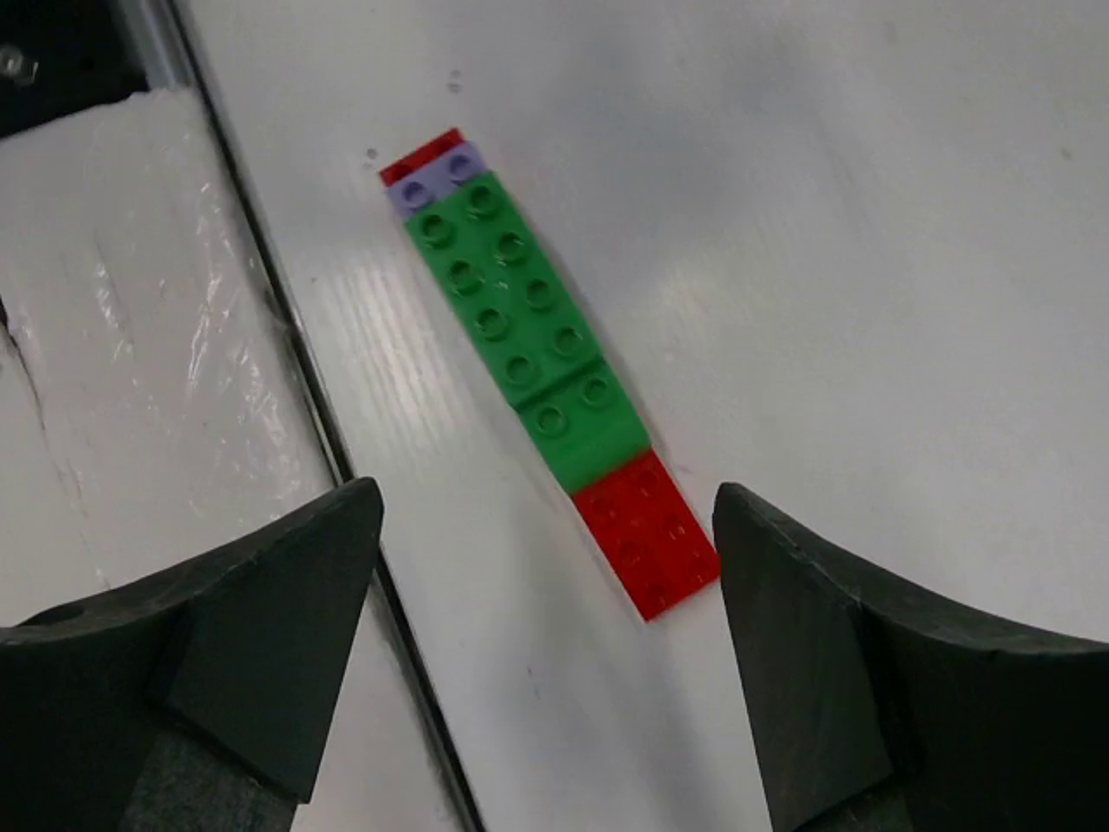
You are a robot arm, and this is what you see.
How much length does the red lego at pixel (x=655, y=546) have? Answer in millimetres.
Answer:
Estimated 47mm.
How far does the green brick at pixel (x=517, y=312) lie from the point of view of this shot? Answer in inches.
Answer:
Approximately 7.9in.
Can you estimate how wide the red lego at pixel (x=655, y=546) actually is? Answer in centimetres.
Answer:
About 3.1cm across.
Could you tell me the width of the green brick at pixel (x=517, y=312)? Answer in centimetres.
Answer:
About 3.1cm, judging by the image.
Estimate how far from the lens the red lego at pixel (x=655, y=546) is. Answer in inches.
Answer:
That's 8.6in.
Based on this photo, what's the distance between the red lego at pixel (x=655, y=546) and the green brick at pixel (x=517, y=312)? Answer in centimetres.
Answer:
Around 8.6cm, point to point.
